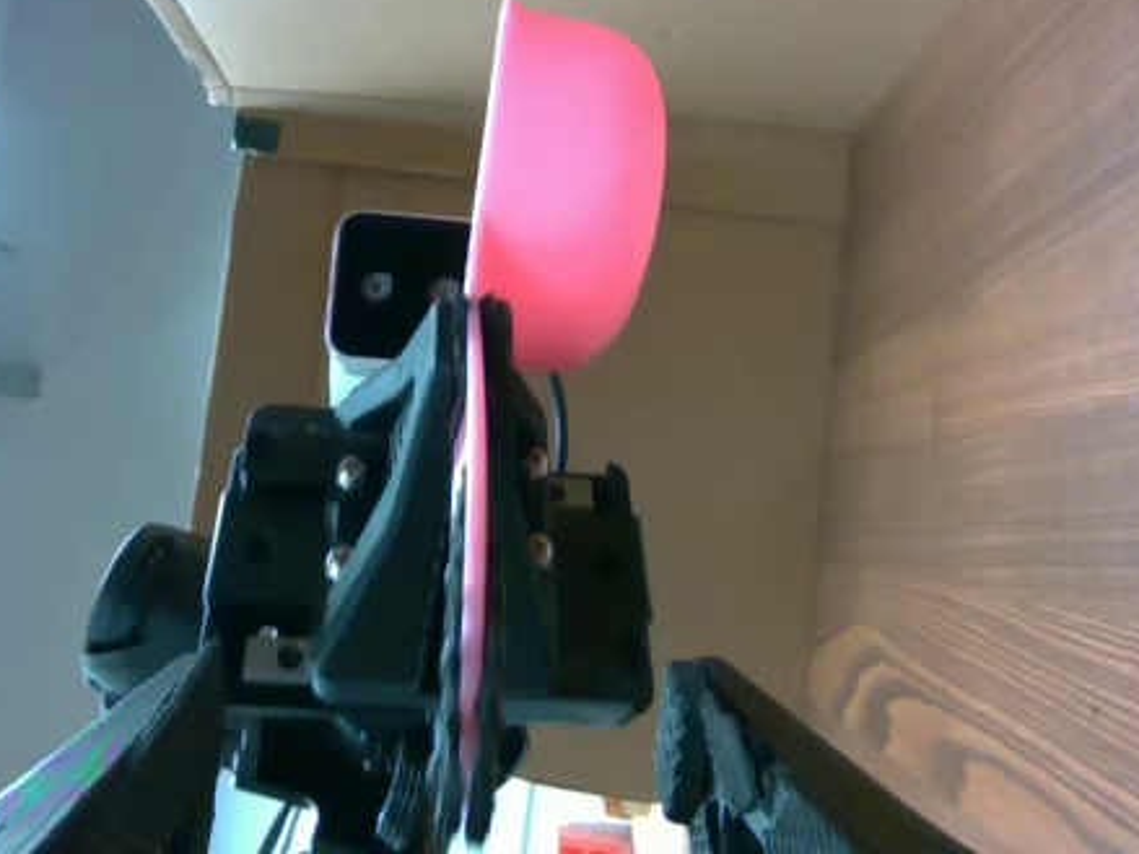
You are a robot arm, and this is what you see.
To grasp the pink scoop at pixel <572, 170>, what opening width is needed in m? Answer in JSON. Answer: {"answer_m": 0.034}
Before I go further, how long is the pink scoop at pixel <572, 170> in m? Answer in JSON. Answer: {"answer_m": 0.065}
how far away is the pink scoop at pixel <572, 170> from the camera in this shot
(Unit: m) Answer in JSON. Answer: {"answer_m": 0.148}
